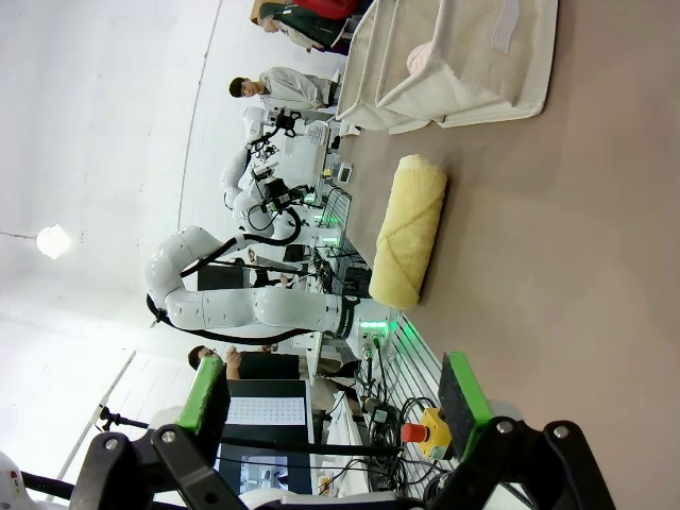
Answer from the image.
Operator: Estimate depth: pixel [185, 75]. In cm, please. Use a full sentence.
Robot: The range from the camera to pixel [185, 75] is 379.2 cm.
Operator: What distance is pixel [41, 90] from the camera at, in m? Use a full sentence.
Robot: In this image, the depth of pixel [41, 90] is roughly 3.307 m.
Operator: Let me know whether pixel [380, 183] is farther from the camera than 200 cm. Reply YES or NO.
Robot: NO.
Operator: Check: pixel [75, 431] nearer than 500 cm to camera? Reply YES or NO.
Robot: YES.
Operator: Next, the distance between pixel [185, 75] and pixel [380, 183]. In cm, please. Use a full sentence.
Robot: Measured in 3D, the distance from pixel [185, 75] to pixel [380, 183] is 394.7 cm.
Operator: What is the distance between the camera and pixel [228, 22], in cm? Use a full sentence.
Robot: From where the picture was taken, pixel [228, 22] is about 374.4 cm away.
